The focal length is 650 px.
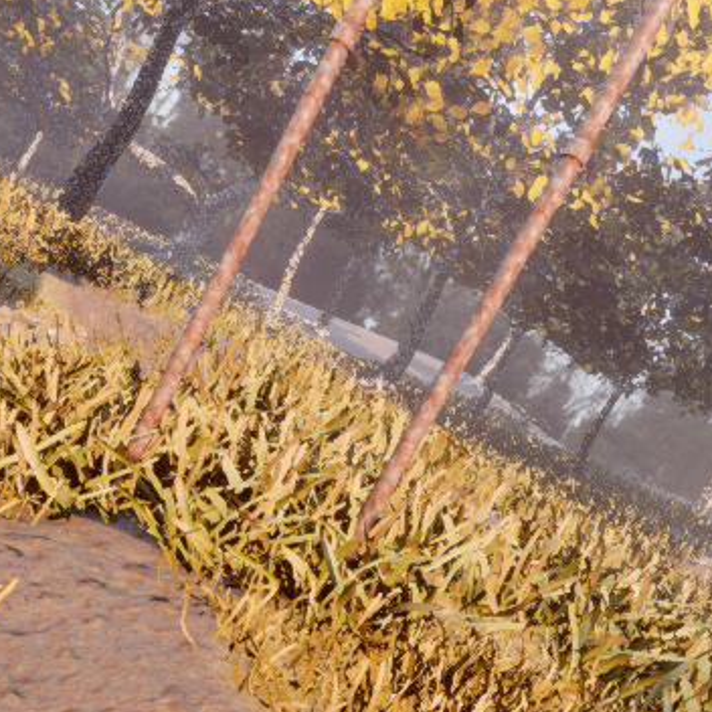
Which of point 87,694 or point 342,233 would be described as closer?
point 87,694

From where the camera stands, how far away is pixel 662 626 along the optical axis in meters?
8.55

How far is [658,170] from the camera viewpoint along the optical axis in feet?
124

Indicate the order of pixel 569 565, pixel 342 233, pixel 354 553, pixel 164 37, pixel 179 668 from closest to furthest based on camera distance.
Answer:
pixel 179 668 < pixel 354 553 < pixel 569 565 < pixel 164 37 < pixel 342 233

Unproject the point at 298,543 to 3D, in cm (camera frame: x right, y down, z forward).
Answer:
(-51, 167, 549)

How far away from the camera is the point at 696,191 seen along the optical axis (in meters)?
37.2

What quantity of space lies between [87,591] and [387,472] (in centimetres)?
240

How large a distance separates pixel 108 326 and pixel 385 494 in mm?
13568

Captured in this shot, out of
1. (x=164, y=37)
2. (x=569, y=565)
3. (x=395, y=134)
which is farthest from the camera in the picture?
(x=395, y=134)

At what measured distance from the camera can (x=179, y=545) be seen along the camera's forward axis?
195 inches

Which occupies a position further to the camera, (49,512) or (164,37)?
(164,37)

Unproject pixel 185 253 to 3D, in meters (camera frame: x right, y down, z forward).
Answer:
(-15.91, -8.84, 63.25)

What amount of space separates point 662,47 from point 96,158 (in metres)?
38.7

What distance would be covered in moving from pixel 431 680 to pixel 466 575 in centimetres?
235

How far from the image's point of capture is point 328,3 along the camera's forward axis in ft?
86.9

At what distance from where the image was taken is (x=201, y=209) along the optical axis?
64481 mm

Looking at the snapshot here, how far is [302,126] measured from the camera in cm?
572

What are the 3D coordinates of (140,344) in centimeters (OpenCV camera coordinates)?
(-539, -13, 1660)

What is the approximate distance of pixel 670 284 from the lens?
3586 cm

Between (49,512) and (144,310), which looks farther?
(144,310)

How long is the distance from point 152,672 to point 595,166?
4645 centimetres

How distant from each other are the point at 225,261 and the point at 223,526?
2242mm

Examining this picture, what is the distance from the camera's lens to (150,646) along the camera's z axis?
3.56m
